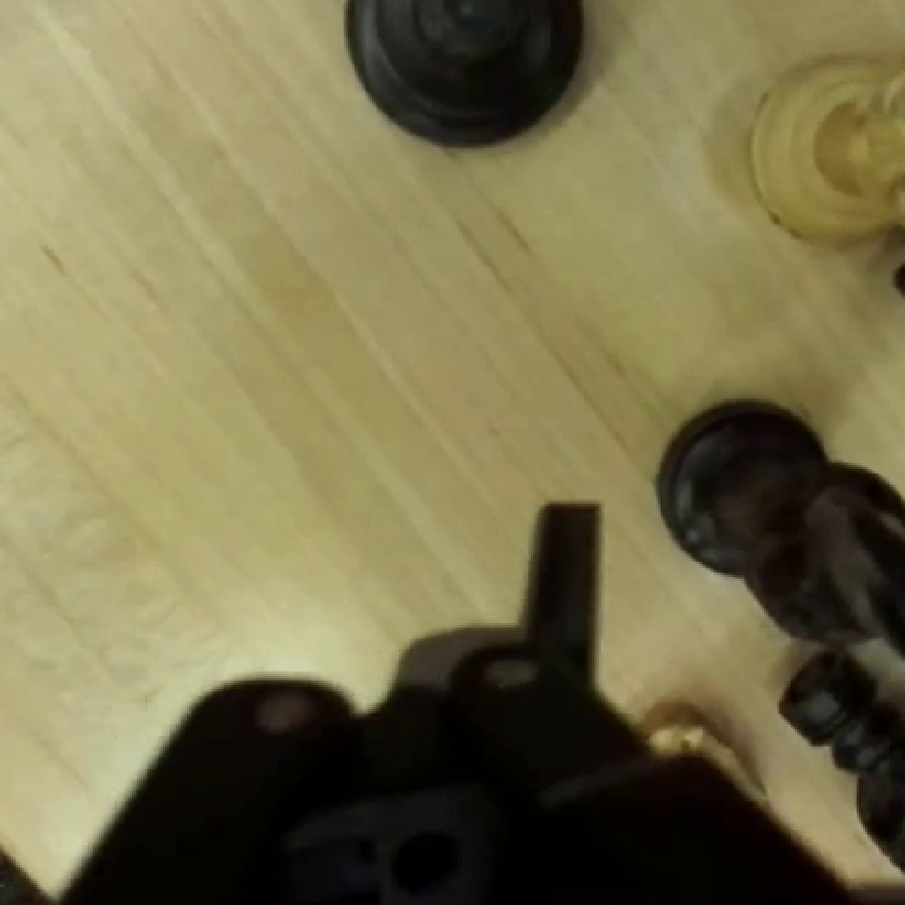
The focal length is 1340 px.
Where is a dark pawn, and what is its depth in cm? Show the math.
Position in the image: (464, 24)
Opposite edges: (347, 35), (582, 13)
Apparent span = √((582 - 347)² + (35 - 13)²) = 236 px
True span ≈ 3.6 cm
Distance from the camera = focal length · true span / apparent span = 1340 · 3.6 / 236 = 20.4 cm
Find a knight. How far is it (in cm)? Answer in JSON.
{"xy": [847, 554], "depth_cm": 15.5}
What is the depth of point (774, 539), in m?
0.188
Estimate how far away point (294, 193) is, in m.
0.215
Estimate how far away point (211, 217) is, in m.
0.214
